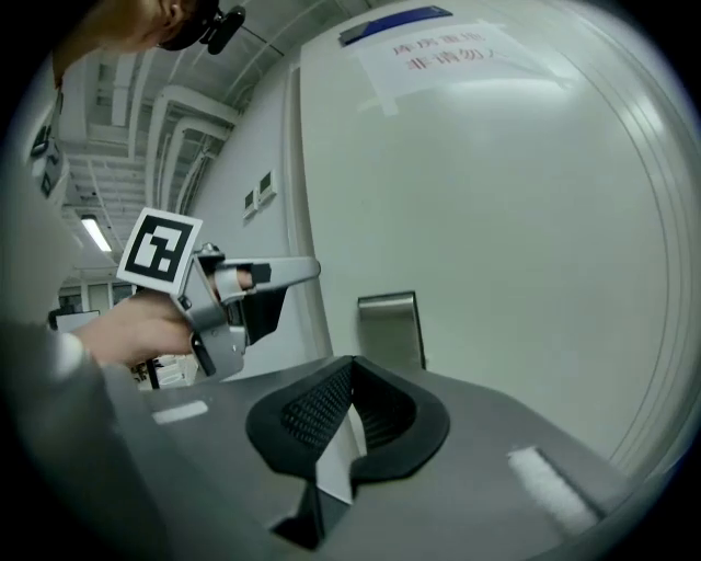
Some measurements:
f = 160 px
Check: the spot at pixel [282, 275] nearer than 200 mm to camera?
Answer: Yes
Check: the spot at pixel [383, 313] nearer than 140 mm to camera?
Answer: No
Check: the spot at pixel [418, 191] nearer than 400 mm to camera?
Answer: Yes
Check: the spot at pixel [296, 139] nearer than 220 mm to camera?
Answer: No
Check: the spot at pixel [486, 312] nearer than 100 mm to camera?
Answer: No
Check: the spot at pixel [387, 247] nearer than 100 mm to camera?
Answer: No
